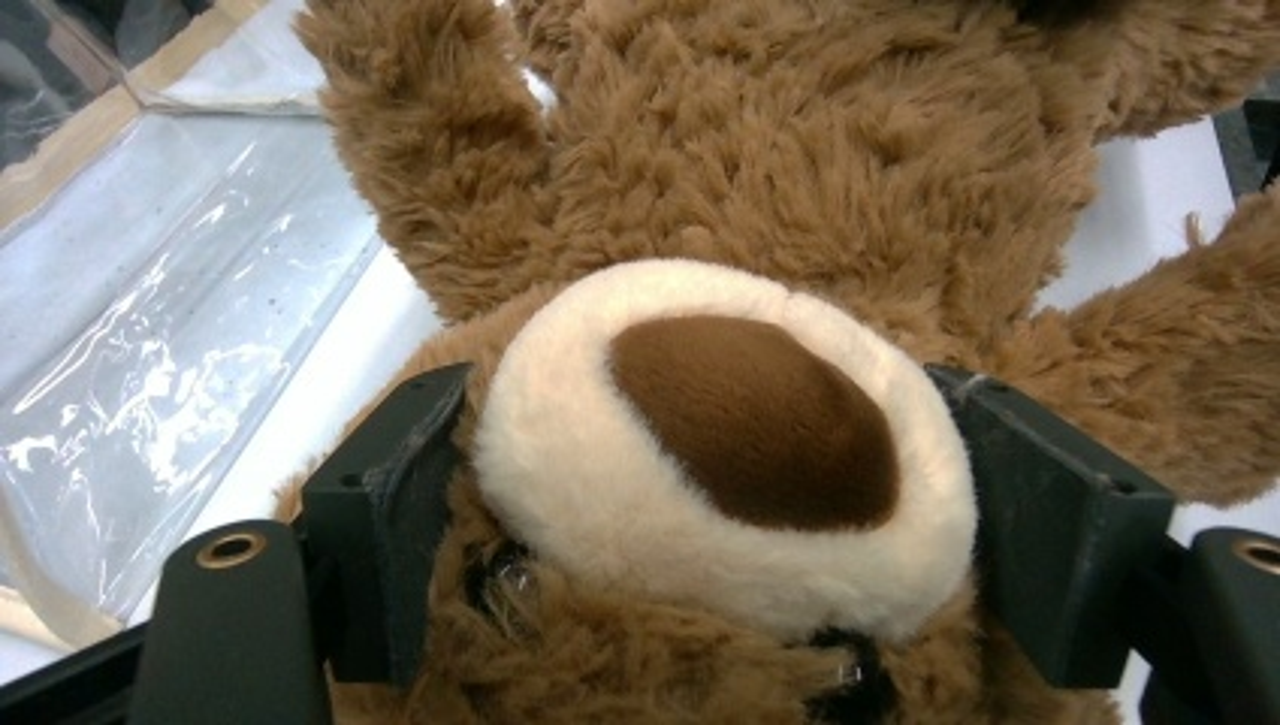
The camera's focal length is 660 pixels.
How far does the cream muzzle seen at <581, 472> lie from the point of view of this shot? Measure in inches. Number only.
3.1
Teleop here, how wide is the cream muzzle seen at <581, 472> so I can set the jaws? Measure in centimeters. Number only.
6.1
